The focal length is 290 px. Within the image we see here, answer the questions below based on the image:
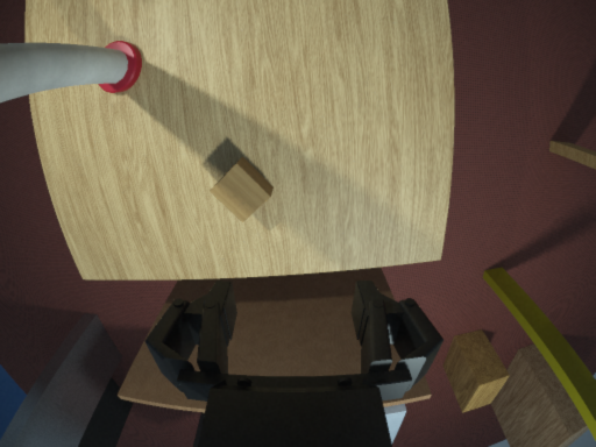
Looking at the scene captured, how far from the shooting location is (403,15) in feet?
1.119

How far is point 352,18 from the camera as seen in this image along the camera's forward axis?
13.68 inches

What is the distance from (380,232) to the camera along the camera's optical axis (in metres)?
0.495

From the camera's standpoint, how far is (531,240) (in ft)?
4.157

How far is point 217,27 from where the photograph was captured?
0.353m

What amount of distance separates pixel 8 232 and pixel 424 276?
264.3 cm

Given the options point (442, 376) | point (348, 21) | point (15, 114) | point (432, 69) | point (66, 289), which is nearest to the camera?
point (348, 21)

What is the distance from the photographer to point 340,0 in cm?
33.6

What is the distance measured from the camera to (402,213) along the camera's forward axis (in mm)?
480

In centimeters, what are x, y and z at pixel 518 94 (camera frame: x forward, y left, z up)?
(95.2, -101.3, 59.1)

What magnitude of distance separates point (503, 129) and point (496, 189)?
289 millimetres

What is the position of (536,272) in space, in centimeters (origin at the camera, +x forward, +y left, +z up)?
(136.6, -151.2, -31.4)

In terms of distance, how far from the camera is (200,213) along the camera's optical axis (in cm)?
48.1

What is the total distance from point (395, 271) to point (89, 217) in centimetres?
126.5

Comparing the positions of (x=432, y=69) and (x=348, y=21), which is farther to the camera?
(x=432, y=69)

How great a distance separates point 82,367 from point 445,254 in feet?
7.096

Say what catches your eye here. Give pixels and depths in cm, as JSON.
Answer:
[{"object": "block", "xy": [242, 190], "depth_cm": 41.4}]

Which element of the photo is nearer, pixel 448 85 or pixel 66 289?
pixel 448 85
